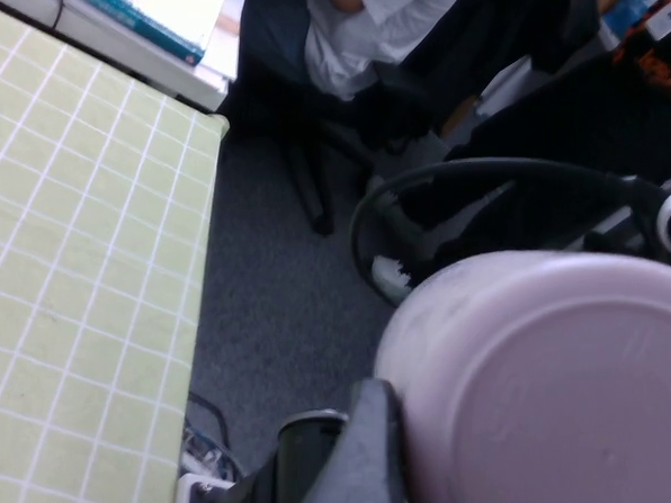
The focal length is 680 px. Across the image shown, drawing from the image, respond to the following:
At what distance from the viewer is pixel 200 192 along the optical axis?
2.601 ft

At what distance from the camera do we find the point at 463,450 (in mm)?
96

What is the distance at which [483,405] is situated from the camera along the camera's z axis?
0.097 m

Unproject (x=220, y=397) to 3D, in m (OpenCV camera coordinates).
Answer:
(-0.252, 0.321, 1.478)

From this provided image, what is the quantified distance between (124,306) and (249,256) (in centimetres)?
117.3

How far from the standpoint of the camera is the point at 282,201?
6.647ft

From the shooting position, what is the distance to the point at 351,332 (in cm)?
186.5

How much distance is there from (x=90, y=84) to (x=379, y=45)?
0.925m

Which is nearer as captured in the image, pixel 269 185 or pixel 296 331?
pixel 296 331

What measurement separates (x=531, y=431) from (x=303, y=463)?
0.034 m

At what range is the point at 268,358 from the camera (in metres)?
1.628

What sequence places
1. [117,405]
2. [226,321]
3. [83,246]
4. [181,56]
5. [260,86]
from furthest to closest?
[260,86] → [226,321] → [181,56] → [83,246] → [117,405]

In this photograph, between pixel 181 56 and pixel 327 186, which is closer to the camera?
pixel 181 56

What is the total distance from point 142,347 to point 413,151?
193.2 centimetres

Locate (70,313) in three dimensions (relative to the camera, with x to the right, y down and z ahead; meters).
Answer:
(-0.231, 0.054, 0.591)

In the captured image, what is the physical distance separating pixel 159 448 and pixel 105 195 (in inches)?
10.79

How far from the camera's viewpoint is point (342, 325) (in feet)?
6.106

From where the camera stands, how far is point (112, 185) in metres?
0.713

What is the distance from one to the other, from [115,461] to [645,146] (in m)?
1.305

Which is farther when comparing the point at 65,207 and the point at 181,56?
the point at 181,56

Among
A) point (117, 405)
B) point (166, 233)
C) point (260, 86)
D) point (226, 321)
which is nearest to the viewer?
point (117, 405)

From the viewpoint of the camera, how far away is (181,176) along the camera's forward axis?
2.589ft

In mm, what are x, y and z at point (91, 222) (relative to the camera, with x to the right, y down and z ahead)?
(-239, -29, 666)
